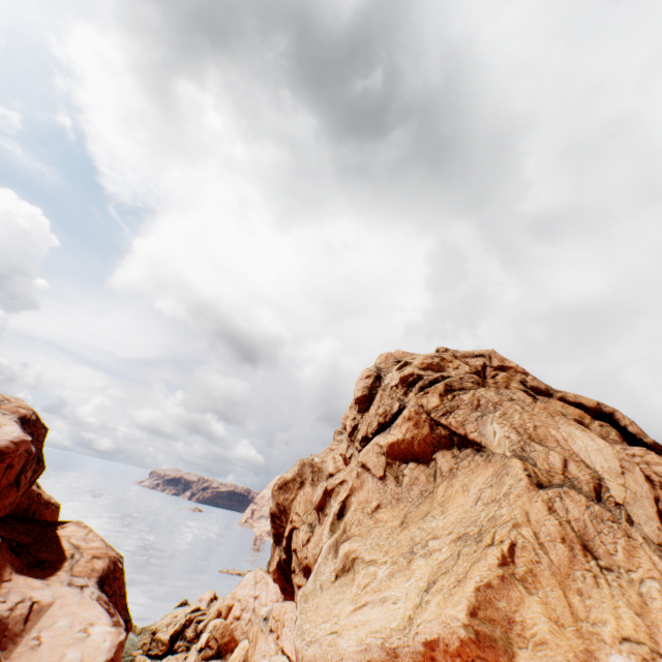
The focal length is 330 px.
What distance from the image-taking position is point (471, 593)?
13453 millimetres

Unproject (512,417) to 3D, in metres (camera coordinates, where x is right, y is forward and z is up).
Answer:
(12.54, 22.86, -5.96)

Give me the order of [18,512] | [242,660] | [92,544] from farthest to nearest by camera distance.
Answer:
[242,660] → [18,512] → [92,544]

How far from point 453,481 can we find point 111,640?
21.4 metres

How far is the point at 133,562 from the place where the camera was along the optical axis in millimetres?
75000

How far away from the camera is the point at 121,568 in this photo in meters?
25.3

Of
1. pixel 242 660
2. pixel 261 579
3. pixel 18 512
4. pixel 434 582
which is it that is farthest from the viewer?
pixel 261 579

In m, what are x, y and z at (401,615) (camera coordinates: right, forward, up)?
(2.99, 13.97, -12.03)

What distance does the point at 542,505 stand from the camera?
1689cm

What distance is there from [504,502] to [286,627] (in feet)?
70.3

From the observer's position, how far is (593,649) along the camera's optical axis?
40.8ft

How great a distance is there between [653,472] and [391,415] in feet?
55.9

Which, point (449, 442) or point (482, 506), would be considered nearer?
point (482, 506)

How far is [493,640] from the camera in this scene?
12.5 metres

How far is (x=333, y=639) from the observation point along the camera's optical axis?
13.8 meters

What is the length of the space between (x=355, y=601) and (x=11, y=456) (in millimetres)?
25164

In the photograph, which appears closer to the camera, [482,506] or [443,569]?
[443,569]

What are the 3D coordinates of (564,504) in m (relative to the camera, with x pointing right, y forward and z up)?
(12.06, 17.11, -8.96)

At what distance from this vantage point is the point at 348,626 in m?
14.2

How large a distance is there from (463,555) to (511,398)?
43.0 ft

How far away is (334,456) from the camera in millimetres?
35156

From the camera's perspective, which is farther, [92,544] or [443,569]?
[92,544]

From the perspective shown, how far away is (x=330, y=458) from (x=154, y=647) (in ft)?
109
